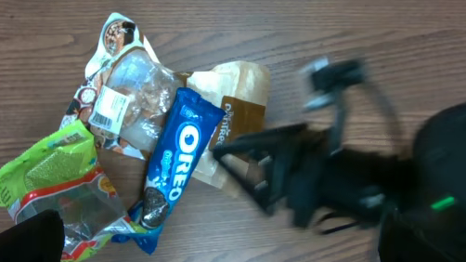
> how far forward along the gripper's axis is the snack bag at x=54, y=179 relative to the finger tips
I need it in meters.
~0.18 meters.
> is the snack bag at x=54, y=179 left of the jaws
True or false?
True.
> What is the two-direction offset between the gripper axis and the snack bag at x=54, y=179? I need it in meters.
Left 0.17 meters, down 0.12 meters.
